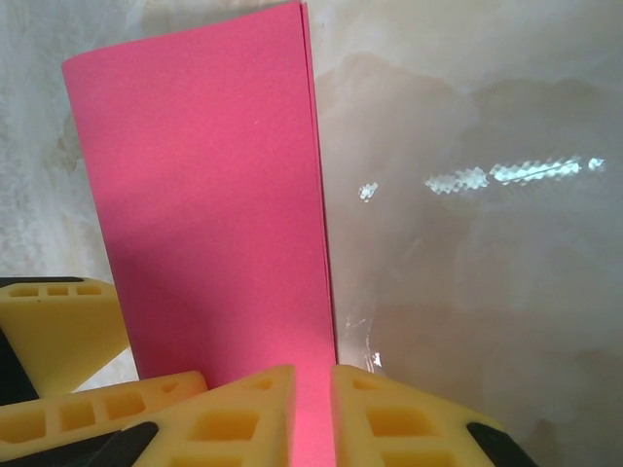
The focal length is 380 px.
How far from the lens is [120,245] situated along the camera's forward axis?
12.5cm

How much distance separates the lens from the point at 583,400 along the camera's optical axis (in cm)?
6.8

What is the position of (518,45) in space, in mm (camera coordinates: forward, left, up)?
(64, -35, 33)

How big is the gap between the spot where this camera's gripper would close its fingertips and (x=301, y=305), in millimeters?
22

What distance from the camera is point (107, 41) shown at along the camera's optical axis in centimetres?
15.5

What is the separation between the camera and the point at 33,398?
149 millimetres

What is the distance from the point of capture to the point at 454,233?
7.8cm

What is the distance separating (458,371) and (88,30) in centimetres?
19.4

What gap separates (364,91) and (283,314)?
0.212 ft

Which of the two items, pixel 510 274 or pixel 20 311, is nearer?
pixel 510 274

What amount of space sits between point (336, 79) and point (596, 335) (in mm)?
73

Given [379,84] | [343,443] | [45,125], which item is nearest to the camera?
[343,443]

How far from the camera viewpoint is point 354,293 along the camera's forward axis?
0.098 metres

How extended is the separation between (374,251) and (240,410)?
1.78 inches

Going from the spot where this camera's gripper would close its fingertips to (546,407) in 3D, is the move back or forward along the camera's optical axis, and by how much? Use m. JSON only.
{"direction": "back", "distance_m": 0.021}

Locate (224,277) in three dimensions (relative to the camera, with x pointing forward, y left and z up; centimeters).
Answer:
(11.8, 2.7, -1.2)

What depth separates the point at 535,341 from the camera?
7.2cm

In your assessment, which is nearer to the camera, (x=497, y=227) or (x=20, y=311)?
(x=497, y=227)

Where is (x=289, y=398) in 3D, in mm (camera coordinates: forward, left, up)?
(77, 5, -33)

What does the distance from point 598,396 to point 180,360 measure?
0.378 feet

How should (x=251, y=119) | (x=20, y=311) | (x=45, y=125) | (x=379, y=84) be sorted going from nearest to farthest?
1. (x=379, y=84)
2. (x=251, y=119)
3. (x=20, y=311)
4. (x=45, y=125)

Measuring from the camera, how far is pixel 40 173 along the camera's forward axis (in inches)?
9.79

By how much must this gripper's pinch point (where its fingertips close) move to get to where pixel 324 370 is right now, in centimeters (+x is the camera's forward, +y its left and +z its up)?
(1.6, -0.3, -0.2)

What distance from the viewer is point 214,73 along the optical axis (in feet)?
0.347

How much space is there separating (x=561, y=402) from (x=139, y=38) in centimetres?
16.6

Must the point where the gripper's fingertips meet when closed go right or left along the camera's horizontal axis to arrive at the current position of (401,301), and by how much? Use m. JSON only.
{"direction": "right", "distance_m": 0.020}

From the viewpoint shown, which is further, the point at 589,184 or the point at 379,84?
the point at 379,84
